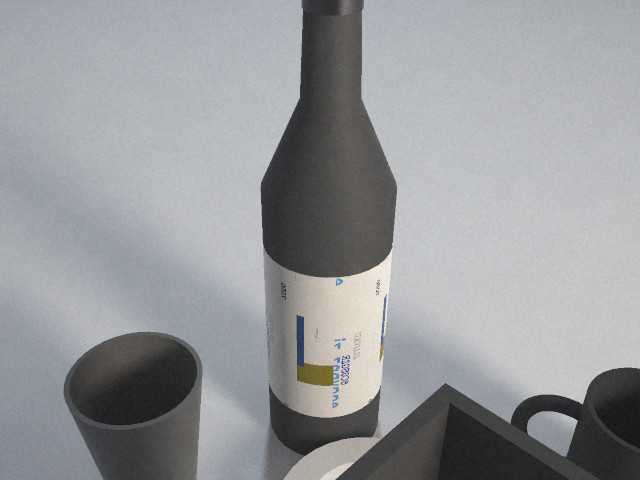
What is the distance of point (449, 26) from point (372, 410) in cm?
94.1

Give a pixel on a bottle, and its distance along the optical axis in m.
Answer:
(327, 244), 0.368 m

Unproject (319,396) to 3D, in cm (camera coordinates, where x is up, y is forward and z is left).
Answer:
(-9.6, 43.1, 0.0)

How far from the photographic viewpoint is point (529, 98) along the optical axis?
97.5 cm

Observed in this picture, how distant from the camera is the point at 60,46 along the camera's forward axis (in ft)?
3.715

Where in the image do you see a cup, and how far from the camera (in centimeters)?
(136, 395), 44.3 centimeters

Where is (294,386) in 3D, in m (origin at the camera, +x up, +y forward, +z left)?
(-0.090, 0.434, 0.016)

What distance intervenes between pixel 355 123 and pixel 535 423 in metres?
0.267

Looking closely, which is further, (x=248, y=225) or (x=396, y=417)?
(x=248, y=225)

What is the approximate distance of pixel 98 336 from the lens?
0.561 meters

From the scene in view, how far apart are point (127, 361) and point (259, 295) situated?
0.190 m

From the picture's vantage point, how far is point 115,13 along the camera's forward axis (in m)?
1.285

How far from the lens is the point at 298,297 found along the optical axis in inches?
15.45

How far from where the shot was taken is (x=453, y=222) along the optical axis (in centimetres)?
70.7

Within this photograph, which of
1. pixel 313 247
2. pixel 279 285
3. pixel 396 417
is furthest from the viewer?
pixel 396 417

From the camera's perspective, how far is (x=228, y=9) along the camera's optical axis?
4.309ft

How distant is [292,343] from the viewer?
1.360ft

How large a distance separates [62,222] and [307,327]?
0.394 metres
